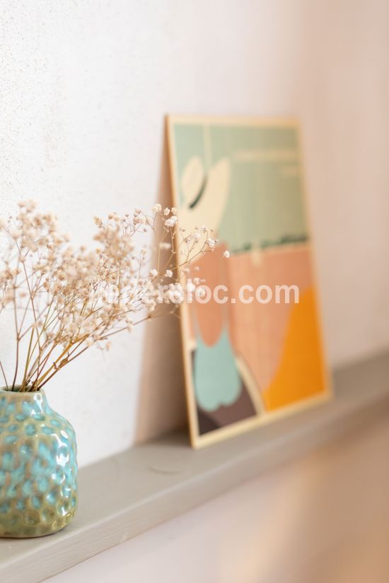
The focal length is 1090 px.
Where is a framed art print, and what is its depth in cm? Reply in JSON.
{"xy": [255, 277], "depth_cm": 105.2}
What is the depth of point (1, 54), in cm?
83.7
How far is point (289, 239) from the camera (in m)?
1.109
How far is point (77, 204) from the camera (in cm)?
90.2
